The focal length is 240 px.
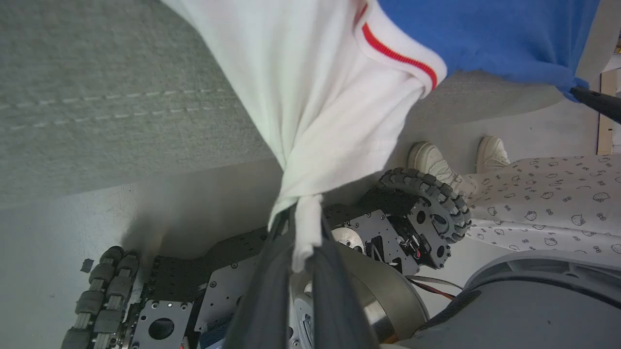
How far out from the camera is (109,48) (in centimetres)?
7.7

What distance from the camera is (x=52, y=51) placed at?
0.069 metres

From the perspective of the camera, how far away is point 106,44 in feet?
0.249
